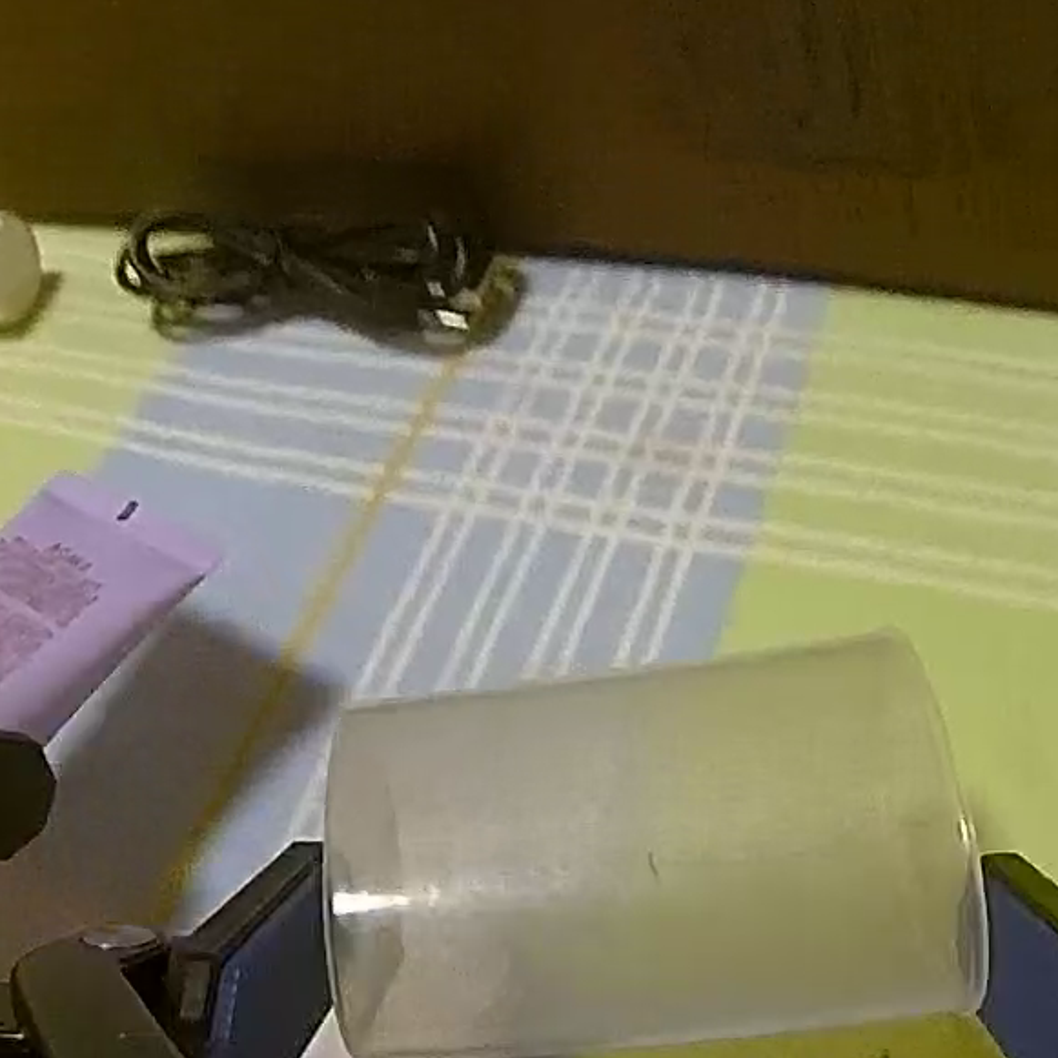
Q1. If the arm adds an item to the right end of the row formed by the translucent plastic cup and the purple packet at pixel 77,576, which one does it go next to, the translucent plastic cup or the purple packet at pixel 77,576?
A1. the translucent plastic cup

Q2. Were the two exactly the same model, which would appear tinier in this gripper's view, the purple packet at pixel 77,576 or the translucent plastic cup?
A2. the purple packet

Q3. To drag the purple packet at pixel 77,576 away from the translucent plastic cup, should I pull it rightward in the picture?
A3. no

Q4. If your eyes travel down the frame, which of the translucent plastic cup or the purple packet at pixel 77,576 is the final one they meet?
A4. the translucent plastic cup

